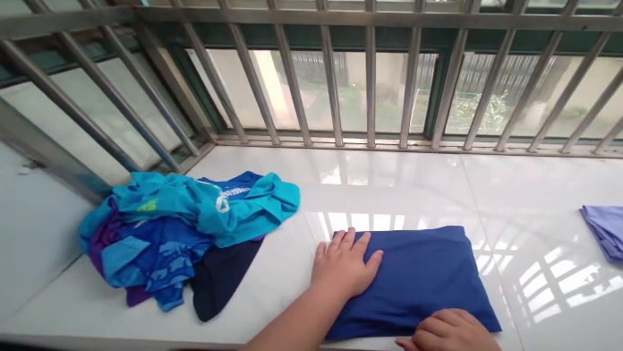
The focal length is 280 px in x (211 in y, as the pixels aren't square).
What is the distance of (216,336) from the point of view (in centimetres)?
46.1

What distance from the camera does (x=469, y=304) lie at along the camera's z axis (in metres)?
0.37

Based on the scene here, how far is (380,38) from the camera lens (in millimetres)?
684

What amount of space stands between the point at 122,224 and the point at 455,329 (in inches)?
25.01

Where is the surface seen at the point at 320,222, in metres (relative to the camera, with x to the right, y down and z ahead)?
(0.048, 0.304, 1.345)

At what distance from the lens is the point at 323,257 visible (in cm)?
52.4

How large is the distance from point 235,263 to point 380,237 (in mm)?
287

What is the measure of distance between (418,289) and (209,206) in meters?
0.42

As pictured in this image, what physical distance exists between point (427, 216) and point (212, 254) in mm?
963

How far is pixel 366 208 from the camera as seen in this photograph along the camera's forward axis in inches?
48.36

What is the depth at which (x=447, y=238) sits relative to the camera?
19.47 inches

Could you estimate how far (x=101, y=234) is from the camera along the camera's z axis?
602 mm

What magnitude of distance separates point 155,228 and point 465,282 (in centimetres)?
57.7

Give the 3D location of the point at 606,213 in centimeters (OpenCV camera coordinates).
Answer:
(65.9, 10.8, 48.1)

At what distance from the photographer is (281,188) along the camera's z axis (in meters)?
0.69

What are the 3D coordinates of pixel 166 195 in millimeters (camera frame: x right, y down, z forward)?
(-266, 54, 614)

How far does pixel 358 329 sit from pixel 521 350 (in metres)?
0.25

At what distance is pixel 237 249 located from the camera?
0.59 metres
